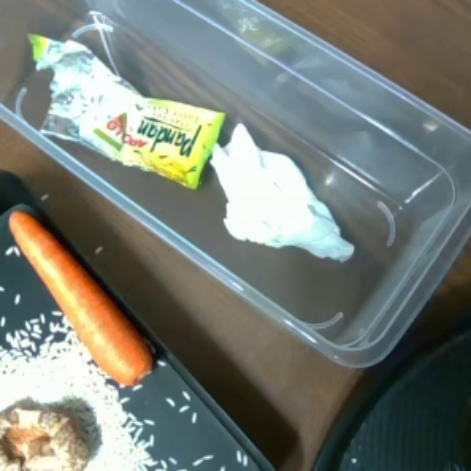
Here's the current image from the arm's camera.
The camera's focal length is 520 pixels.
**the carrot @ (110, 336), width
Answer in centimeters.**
2.7 cm or so.

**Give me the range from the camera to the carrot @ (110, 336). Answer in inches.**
Somewhere near 12.3 in.

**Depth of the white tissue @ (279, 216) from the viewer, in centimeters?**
Its depth is about 31.8 cm.

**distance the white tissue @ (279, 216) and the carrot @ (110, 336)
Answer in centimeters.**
12.7 cm or so.

